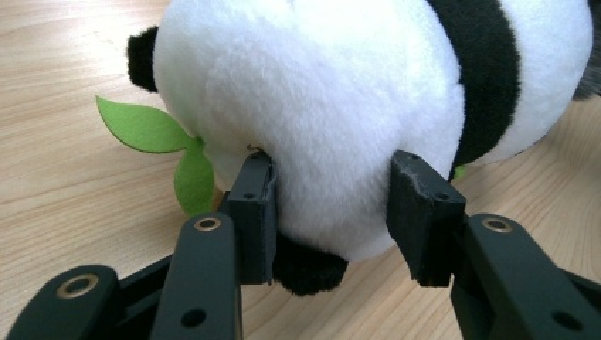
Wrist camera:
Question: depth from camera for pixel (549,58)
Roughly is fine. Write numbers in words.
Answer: Eleven centimetres

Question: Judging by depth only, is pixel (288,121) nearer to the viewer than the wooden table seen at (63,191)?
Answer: Yes

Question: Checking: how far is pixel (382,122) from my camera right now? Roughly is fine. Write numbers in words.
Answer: Nine centimetres

